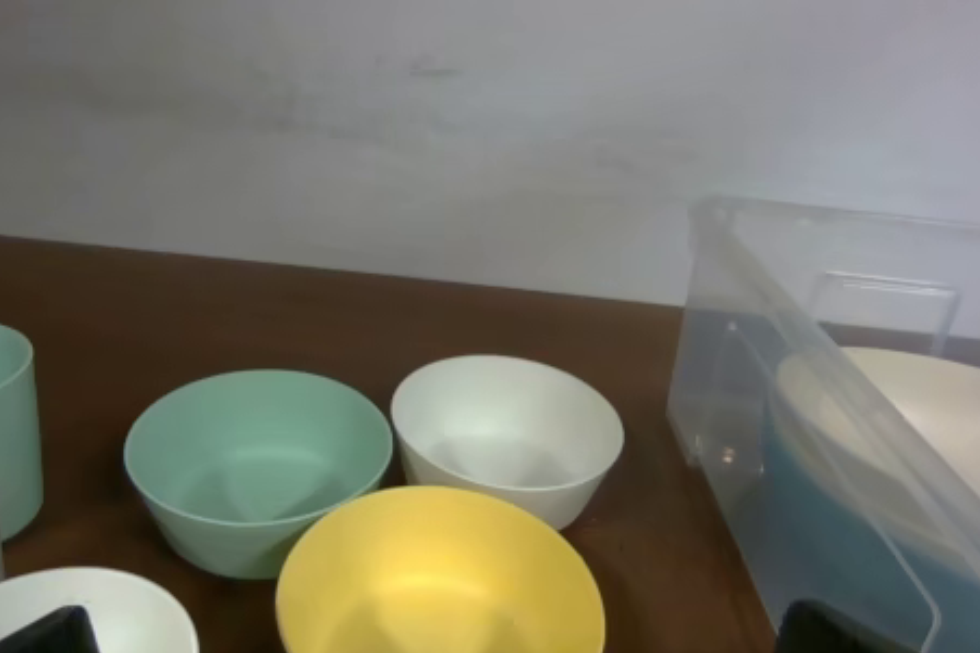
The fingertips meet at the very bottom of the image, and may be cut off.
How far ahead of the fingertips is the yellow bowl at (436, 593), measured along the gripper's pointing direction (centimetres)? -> 16.7 centimetres along the approach axis.
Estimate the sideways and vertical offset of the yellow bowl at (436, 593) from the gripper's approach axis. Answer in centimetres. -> Shift 0.4 centimetres left and 14.2 centimetres down.
